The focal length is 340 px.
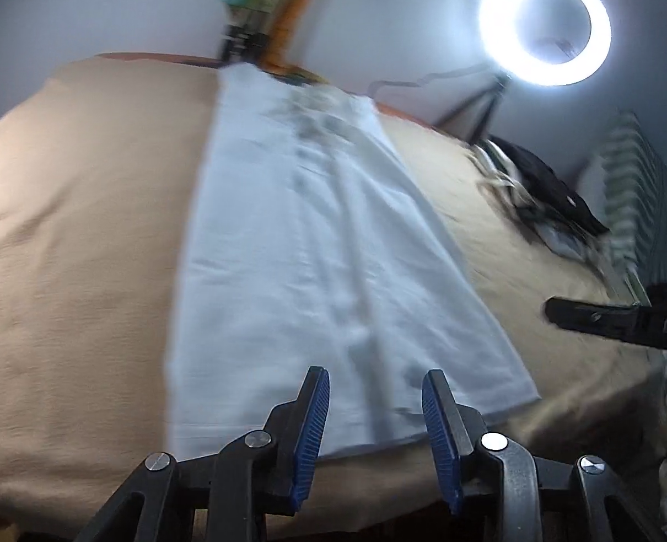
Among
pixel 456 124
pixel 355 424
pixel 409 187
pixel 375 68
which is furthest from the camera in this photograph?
pixel 456 124

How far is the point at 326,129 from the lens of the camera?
394 millimetres

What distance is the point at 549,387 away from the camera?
26.1 cm

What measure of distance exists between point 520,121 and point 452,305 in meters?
0.707

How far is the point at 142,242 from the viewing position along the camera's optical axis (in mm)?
210

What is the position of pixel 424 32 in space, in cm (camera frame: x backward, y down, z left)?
(-53.0, -47.5, -16.3)

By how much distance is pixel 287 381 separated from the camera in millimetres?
178

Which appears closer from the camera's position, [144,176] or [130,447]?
[130,447]

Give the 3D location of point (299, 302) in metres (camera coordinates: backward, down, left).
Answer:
(-0.222, 0.021, 0.023)

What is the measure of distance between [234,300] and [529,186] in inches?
19.27

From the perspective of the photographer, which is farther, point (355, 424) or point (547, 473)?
point (355, 424)

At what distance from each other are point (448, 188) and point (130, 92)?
46.4 centimetres

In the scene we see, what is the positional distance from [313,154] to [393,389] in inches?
10.36

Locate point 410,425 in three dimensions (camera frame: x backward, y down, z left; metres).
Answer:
(-0.182, 0.092, -0.044)

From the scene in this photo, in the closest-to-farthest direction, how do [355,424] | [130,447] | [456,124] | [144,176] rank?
[130,447]
[355,424]
[144,176]
[456,124]

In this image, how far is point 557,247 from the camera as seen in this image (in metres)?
0.482

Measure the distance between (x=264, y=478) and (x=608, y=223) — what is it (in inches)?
41.92

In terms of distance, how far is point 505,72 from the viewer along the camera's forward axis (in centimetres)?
56.3

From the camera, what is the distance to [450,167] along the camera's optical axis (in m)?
0.520

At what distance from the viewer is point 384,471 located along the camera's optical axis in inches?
6.59

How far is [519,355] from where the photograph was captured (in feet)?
0.911

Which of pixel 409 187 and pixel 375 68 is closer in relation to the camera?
pixel 409 187

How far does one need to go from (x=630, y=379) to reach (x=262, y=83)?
70.4cm
